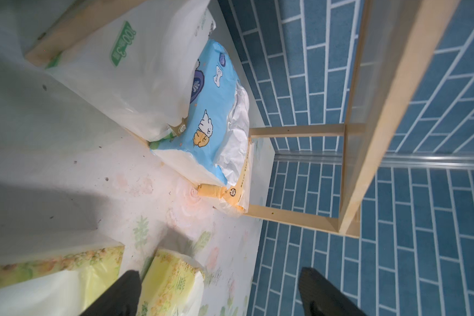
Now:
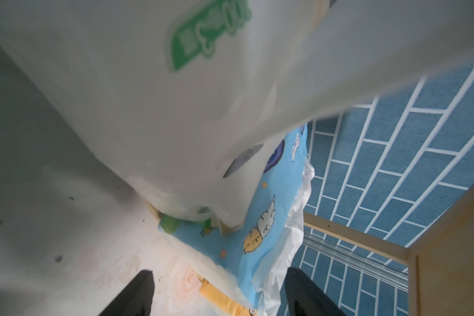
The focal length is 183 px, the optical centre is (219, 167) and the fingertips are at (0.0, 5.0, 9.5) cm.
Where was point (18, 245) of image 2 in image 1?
[87, 172]
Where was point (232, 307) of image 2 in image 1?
[217, 193]
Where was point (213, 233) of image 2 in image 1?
[175, 138]
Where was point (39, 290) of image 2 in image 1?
[104, 194]
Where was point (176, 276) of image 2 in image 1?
[181, 192]
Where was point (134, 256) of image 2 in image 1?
[146, 178]
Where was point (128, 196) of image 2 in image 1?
[129, 142]
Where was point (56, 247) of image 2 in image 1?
[103, 173]
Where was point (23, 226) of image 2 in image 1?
[85, 163]
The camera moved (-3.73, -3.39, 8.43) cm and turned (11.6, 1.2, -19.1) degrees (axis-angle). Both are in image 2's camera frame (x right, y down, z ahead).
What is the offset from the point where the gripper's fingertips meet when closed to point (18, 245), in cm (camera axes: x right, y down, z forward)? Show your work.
In image 1: (87, 172)
Lens distortion: small
With the camera's turn undone = (87, 172) rotated by (-11.6, -1.2, 19.1) degrees = (81, 164)
Parallax in y = 164 - 245 = -81 px
Pixels from centre = 164 - 167 = -3 px
Depth = (focal length × move down - pixels from centre × move ahead) / parallax = (183 × (-3.39) - (-3) × 8.43) / (-81) = (-620.37 - (-25.29)) / (-81) = -595.08 / (-81) = 7.3 cm
Right of the camera ≈ -8.0 cm
Down from the camera ≈ 2.9 cm
Offset = (right, down, depth) - fingertips = (-8.0, 2.9, 7.3) - (0.0, 5.0, 9.5) = (-8.0, -2.1, -2.2) cm
Between the fingers? no
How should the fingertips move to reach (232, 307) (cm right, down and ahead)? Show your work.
In image 1: (217, 193)
Lens distortion: small, but non-square pixels can throw off triangulation
Estimated depth ≈ 15.6 cm
Right of the camera ≈ 1.1 cm
Down from the camera ≈ 11.2 cm
Offset = (right, down, depth) - fingertips = (1.1, 11.2, 15.6) - (0.0, 5.0, 9.5) = (1.1, 6.2, 6.1) cm
Between the fingers? no
